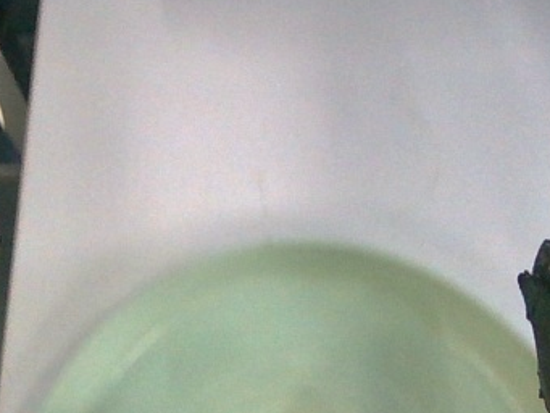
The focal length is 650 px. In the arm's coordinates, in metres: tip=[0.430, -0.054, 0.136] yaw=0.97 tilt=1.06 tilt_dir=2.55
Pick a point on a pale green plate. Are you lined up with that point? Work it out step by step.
Pale green plate: pixel (263, 341)
Where the gripper would land if lowered straight down: (240, 394)
Offset right in the picture ≈ 0.009 m
Offset up in the picture ≈ 0.017 m
Picture right, in the arm's axes = (cos(yaw), sin(yaw)) = (cos(0.97), sin(0.97)) = (0.565, 0.825)
Picture up, in the arm's axes = (-sin(yaw), cos(yaw)) = (-0.825, 0.565)
Move = offset right × picture right + offset up × picture up = 0.009 × (0.565, 0.825) + 0.017 × (-0.825, 0.565) = (-0.009, 0.017) m
Goal = tip + move = (0.430, -0.054) + (-0.009, 0.017) = (0.421, -0.037) m
Distance to move = √((-0.009)² + 0.017²) = 0.019 m
Lined up (within 0.02 m)? 0.019 < 0.02, so yes
